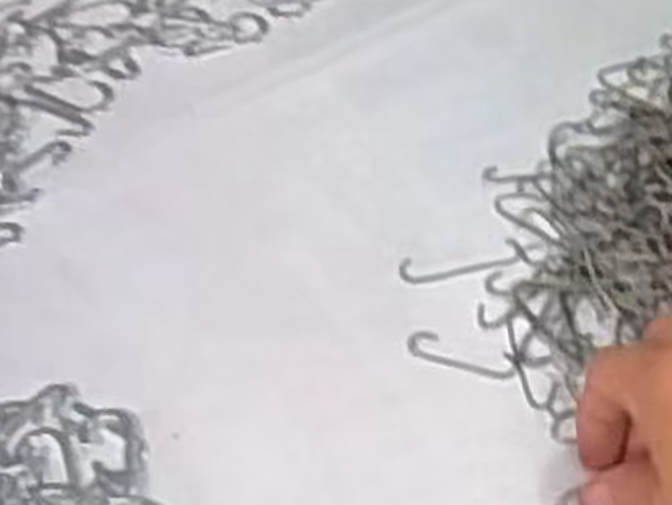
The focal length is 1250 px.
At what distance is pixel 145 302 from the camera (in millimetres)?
456

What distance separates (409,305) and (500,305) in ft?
0.108

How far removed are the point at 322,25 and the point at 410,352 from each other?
0.166 meters

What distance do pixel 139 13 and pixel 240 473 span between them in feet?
0.727

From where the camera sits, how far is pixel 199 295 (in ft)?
1.494

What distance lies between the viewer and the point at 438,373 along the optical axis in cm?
43.3

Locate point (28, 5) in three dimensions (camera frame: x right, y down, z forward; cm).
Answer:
(-12.8, -10.2, 54.8)

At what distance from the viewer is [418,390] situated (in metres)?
0.429

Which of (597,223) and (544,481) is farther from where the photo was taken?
(597,223)

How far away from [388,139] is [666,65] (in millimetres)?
121

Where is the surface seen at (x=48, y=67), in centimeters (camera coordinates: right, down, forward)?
(-11.6, -7.4, 52.7)

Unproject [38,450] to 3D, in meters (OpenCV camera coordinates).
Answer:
(-0.098, 0.066, 0.421)

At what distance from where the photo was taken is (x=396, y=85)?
514 mm

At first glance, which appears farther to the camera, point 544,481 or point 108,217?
point 108,217

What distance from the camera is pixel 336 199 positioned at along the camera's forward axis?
18.85 inches

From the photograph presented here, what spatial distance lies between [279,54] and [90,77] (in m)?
0.077

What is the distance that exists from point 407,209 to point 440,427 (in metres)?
0.094

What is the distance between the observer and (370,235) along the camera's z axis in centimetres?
46.9

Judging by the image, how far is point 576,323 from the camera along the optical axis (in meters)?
0.439

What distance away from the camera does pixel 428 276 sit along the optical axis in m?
0.457
